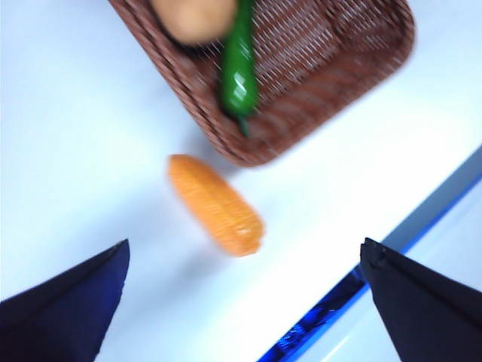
[INFO] the tan potato lateral offset from jaws: 0.04 metres left
[INFO] gripper lateral delta to the long orange corn: 0.03 metres left
